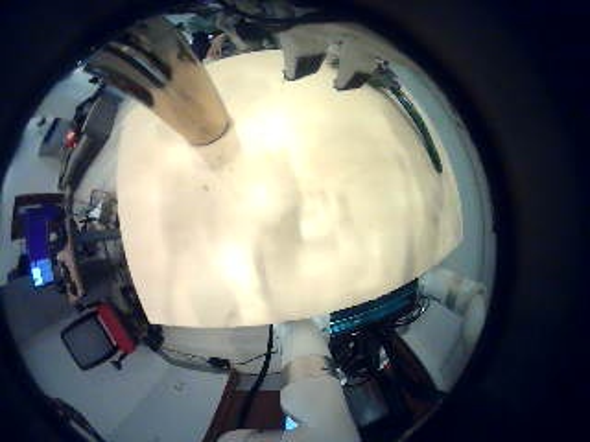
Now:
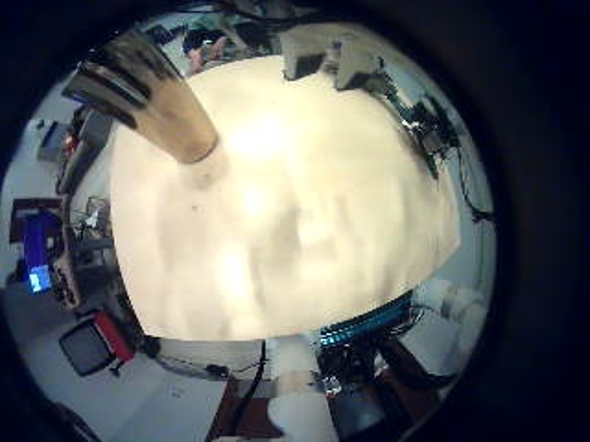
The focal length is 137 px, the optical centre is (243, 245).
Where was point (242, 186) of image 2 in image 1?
[253, 170]
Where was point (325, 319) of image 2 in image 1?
[333, 306]
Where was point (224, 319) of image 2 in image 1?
[231, 304]
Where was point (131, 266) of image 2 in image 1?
[137, 251]
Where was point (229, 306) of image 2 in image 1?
[237, 290]
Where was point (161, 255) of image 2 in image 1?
[168, 238]
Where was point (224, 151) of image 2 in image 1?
[235, 135]
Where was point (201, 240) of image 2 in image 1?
[211, 222]
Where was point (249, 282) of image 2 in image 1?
[258, 265]
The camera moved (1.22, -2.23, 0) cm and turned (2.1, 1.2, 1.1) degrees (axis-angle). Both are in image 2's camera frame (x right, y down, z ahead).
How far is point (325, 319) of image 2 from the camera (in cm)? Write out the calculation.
In image 1: (333, 306)
Lens distortion: too large to triangulate
Depth by eye ≈ 22.7 cm
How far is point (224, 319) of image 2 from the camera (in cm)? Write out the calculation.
In image 1: (231, 304)
Lens distortion: too large to triangulate
Depth by eye ≈ 26.5 cm
